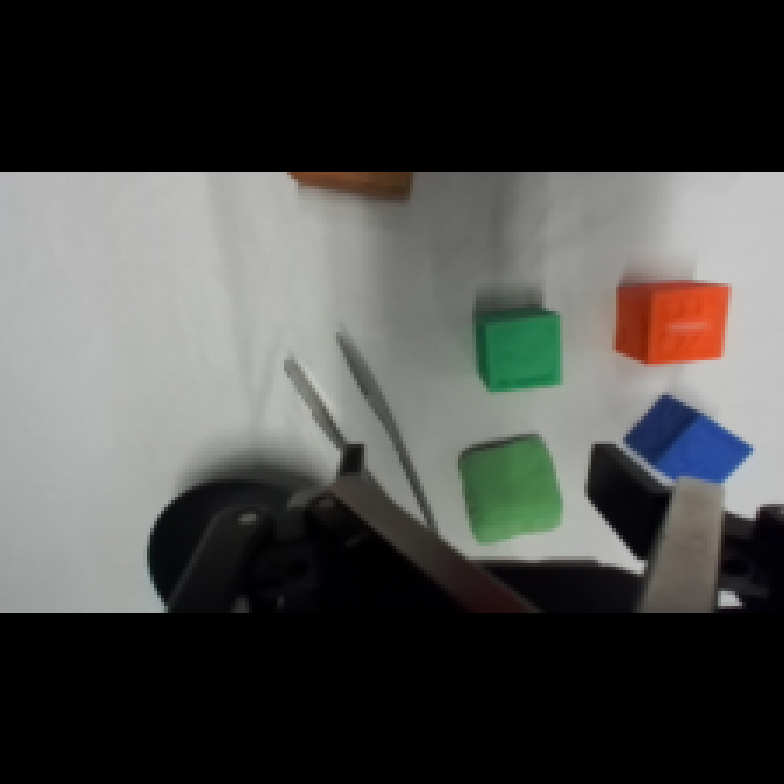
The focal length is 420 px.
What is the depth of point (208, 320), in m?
0.37
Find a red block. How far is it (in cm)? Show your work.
Location: (656, 323)
Edge pixels: (673, 285), (673, 362)
Size in pixels = 362 - 285 = 77 px
True size ≈ 5.8 cm
Distance = focal length * true size / size in pixels = 420 * 5.8 / 77 = 31.6 cm
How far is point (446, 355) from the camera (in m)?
0.38
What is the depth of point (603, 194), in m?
0.34
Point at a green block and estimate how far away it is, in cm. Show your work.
Location: (509, 491)
Edge pixels: (466, 501), (555, 480)
Size in pixels = sqrt((555 - 466)^2 + (501 - 480)^2) = 91 px
True size ≈ 8.2 cm
Distance = focal length * true size / size in pixels = 420 * 8.2 / 91 = 37.8 cm
